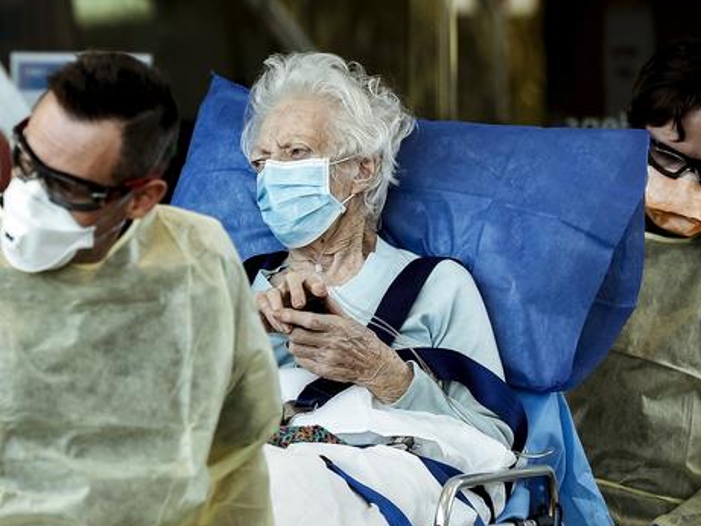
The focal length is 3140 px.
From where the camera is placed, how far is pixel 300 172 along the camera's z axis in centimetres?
693

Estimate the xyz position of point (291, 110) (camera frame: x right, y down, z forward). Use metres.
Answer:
(-0.13, -0.35, 7.13)

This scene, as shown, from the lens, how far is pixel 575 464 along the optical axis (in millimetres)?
6926

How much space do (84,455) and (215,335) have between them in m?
0.33

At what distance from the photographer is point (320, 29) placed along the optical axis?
10.7 metres

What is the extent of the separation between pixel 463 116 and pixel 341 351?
450 centimetres

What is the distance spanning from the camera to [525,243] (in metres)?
7.08

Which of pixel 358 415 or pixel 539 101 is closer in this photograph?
pixel 358 415

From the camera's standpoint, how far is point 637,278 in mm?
6994

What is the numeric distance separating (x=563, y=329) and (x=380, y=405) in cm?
53

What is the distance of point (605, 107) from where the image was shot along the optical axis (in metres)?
10.4

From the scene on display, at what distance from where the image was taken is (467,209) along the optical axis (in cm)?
727

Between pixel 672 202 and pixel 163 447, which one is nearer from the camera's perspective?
pixel 163 447

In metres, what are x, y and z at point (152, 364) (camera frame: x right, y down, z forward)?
(-0.30, 0.15, 4.76)

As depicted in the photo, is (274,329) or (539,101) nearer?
(274,329)

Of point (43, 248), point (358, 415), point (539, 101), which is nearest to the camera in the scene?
point (43, 248)

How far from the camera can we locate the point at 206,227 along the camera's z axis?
5.02 meters

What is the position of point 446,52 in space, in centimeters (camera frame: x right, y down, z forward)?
(33, -73, 1091)

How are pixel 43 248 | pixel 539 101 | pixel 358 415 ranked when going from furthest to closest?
pixel 539 101, pixel 358 415, pixel 43 248

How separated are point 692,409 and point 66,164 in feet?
10.4

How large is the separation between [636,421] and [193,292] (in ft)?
9.33

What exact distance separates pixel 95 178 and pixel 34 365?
287mm

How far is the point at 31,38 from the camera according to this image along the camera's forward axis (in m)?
9.89
